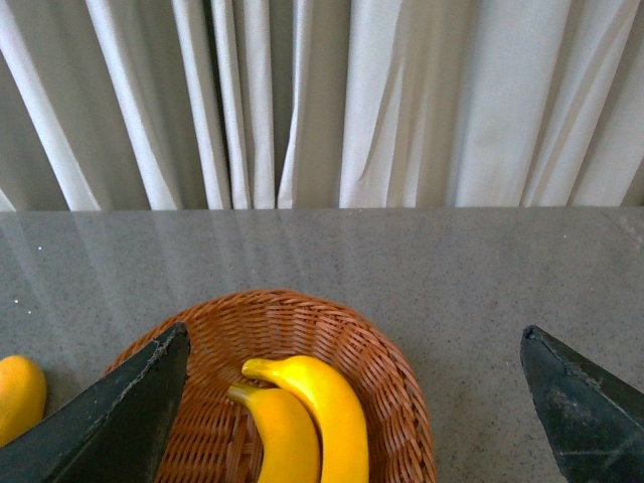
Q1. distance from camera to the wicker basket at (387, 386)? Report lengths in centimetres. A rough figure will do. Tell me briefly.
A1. Measured from the camera, the wicker basket at (387, 386) is 30 cm away.

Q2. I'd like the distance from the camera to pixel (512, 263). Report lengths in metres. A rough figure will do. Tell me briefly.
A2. Pixel (512, 263) sits 0.52 m from the camera.

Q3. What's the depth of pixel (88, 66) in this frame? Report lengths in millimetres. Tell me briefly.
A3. The range from the camera to pixel (88, 66) is 577 mm.

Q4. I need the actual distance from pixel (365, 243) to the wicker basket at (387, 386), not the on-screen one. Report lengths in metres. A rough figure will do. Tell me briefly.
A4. A string stretched from pixel (365, 243) to the wicker basket at (387, 386) would measure 0.29 m.

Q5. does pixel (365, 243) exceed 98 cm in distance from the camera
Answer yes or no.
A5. no

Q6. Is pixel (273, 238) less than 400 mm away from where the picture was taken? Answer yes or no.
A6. no

